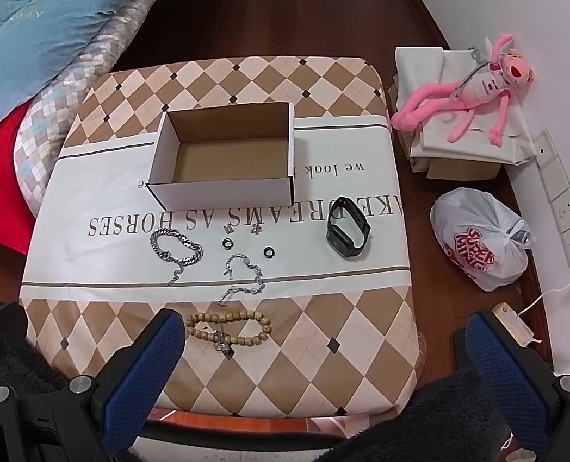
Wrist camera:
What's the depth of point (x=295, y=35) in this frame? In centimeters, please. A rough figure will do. 128cm.
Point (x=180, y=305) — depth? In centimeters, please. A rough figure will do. 39cm.
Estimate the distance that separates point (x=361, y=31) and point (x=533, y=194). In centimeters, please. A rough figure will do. 104cm.
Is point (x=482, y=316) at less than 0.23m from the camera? Yes.
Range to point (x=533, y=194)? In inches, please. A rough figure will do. 29in.
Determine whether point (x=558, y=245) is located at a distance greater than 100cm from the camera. No.
